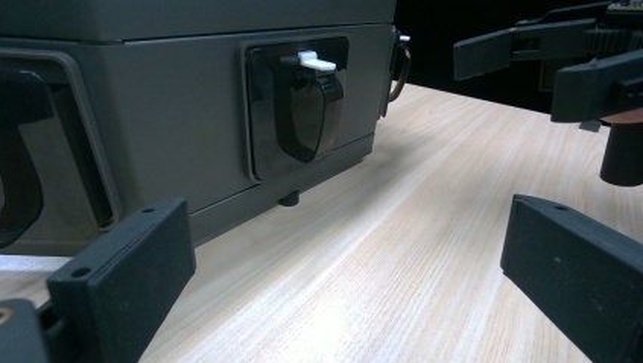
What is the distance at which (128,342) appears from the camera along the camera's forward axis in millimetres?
63

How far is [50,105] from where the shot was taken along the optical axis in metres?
0.104

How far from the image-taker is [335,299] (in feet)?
0.531

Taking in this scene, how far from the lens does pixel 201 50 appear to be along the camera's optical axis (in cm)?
13.4

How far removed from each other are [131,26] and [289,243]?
129 mm

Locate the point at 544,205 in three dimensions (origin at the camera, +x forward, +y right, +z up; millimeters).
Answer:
(83, 57, -6)

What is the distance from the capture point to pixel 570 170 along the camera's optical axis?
30.3cm

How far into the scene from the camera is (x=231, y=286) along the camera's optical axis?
0.164 metres

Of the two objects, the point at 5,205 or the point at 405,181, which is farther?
the point at 405,181

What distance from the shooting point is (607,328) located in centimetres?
6.6

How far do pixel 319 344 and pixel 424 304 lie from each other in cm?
5.8

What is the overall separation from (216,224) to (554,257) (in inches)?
6.05

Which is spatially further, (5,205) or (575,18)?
(575,18)

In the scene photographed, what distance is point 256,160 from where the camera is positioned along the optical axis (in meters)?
0.176

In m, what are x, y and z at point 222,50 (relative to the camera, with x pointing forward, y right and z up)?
(0.141, -0.042, 0.056)

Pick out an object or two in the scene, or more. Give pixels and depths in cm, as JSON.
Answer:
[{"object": "small white lever", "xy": [316, 63], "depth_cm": 16.3}]

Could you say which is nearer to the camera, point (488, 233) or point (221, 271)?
point (221, 271)

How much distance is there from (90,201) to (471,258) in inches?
7.69
